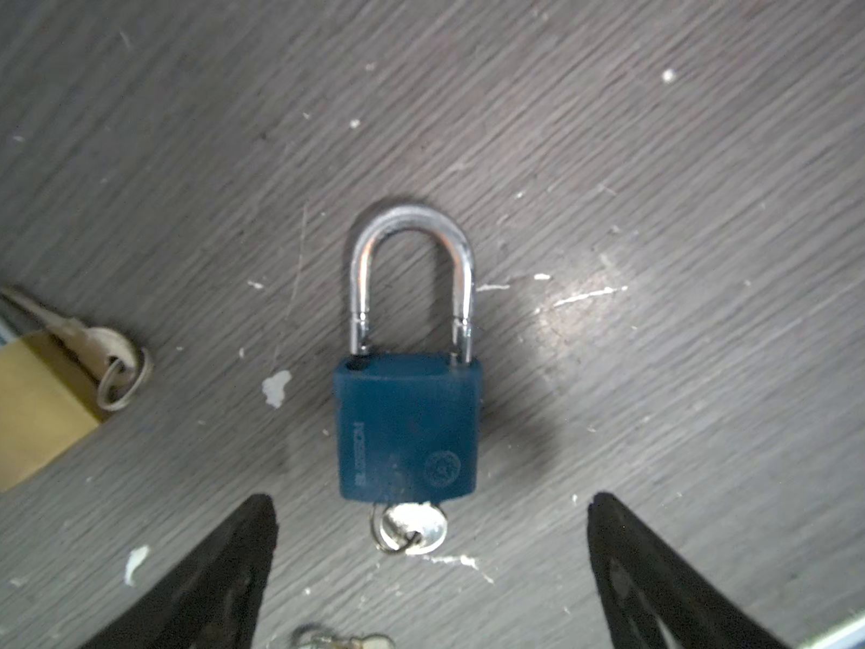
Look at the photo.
If the brass lock at [12, 410] were pushed directly away from the blue lock at [407, 430], would it move to the right or left in the image?
A. left
B. right
A
If you counted objects on each side of the photo's vertical midline, which side's count, right or left, would leave out the brass lock at [12, 410]?
A. left
B. right
B
Suppose a haze effect is added that grows stronger toward the top of the picture; which of the blue lock at [407, 430] or the shackle looks hazier?
A. the shackle
B. the blue lock
A
